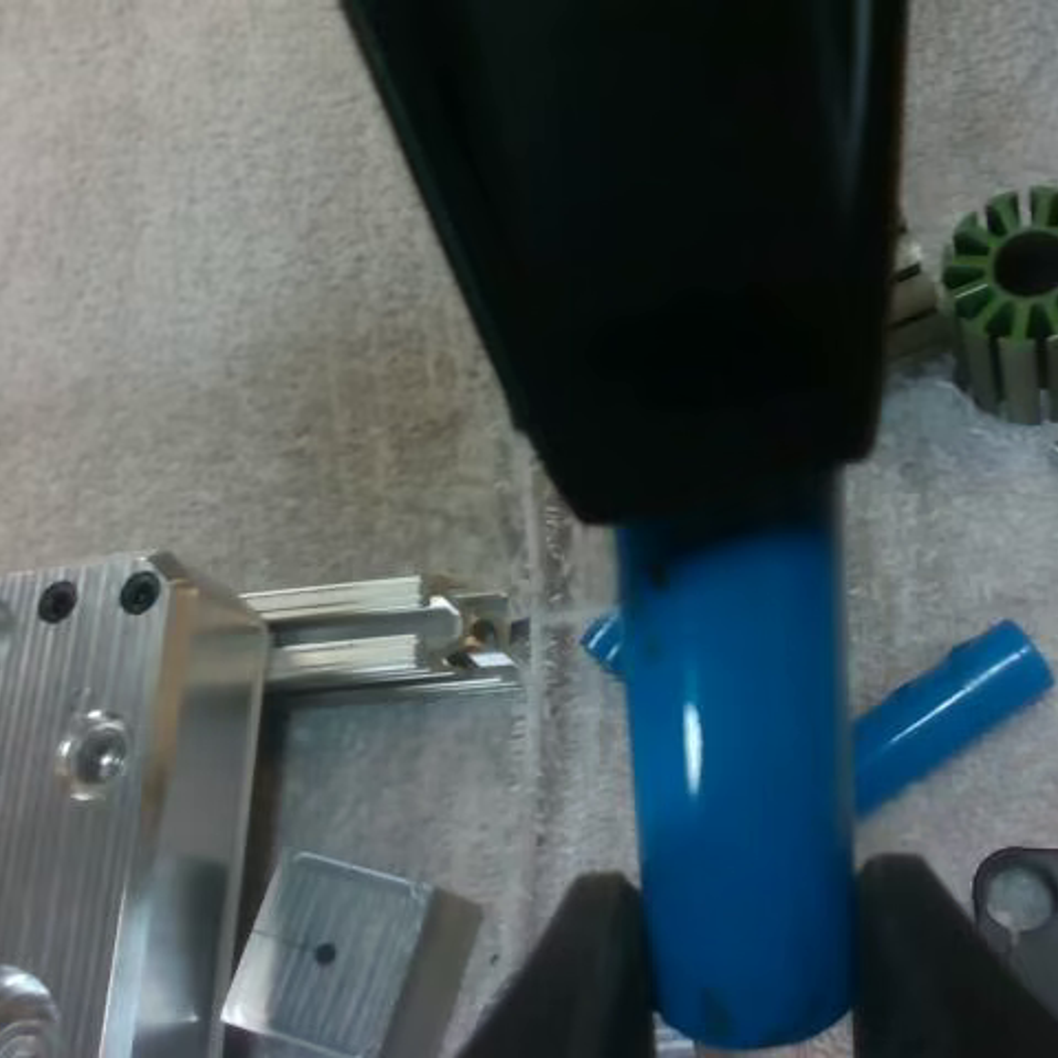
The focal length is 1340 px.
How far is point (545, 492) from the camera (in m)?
0.36
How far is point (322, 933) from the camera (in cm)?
29.6
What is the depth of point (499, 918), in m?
0.32
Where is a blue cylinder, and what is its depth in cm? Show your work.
Position in the image: (730, 607)
Endpoints: (633, 774), (849, 761)
Size in the image = √((849 − 633)² + (774 − 761)²) = 216 px
Real size ≈ 1.5 cm
Depth = focal length × real size ÷ size in the image = 1340 × 1.5 ÷ 216 = 9.3 cm
